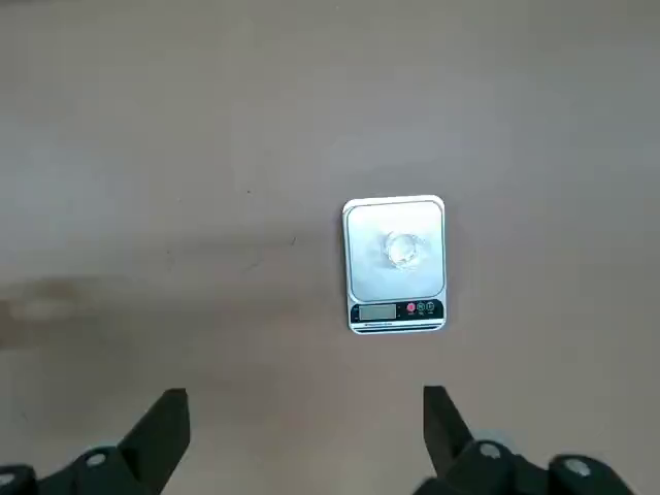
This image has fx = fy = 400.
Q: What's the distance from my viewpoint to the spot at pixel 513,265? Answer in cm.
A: That's 60.1 centimeters.
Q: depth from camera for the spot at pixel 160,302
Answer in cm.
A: Somewhere near 61.6 centimeters.
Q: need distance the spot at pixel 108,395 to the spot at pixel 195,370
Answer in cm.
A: 14.9 centimeters or so.
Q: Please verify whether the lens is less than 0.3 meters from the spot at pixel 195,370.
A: No.
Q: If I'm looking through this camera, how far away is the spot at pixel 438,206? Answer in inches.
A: 22.1 inches, roughly.
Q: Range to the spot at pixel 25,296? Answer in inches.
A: It's 24.3 inches away.
